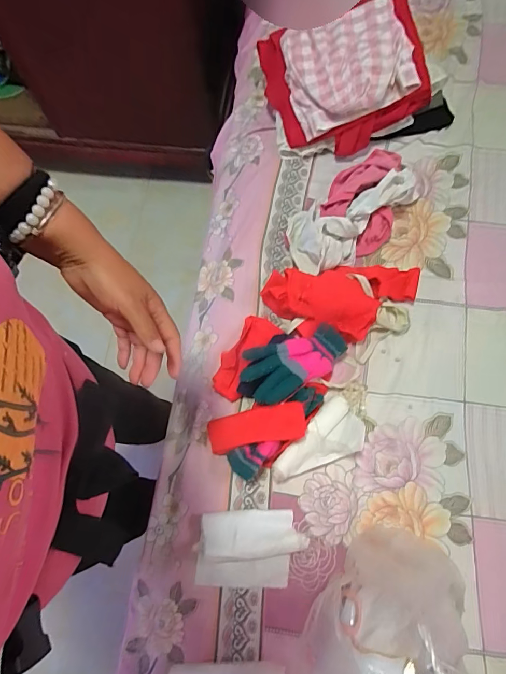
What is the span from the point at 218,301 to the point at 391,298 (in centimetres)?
33.2

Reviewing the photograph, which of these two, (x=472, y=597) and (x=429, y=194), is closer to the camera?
(x=472, y=597)

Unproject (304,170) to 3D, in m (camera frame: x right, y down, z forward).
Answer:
(0.116, -0.350, 0.873)

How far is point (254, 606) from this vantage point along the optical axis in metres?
0.56

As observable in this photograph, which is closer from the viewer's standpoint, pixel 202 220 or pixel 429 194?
pixel 429 194

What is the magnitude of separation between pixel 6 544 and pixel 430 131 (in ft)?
3.33

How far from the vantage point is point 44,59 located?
1.42 metres

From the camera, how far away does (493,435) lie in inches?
25.36

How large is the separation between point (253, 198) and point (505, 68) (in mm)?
664

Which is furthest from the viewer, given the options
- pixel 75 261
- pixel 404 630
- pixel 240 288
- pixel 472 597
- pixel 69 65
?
pixel 69 65

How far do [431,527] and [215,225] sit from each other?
0.71 meters

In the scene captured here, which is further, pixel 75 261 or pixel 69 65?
pixel 69 65

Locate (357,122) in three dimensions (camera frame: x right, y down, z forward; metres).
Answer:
(0.215, -0.423, 0.818)

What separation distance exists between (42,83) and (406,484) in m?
1.70

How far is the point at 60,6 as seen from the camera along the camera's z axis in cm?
126.4

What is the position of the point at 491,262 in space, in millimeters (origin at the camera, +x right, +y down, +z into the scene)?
(487, -148, 770)

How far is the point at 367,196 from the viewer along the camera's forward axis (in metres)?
0.77

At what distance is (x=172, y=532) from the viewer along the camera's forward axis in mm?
605

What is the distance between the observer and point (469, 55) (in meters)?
0.95

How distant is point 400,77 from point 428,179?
194mm

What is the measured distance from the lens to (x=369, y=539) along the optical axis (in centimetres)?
50.4

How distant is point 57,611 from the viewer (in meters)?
1.06

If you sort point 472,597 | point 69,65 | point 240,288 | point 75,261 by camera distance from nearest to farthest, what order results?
point 75,261
point 472,597
point 240,288
point 69,65
